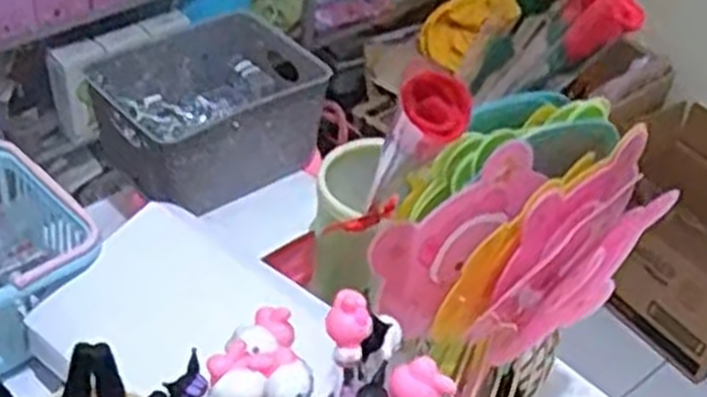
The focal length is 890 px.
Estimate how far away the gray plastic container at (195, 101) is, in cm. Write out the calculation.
Edge pixels: (104, 155), (332, 71)
Actual size ≈ 17.3 cm
Apparent size = √((332 - 104)² + (155 - 71)²) = 243 px
Depth = focal length × actual size / apparent size = 890 × 17.3 / 243 = 63.4 cm
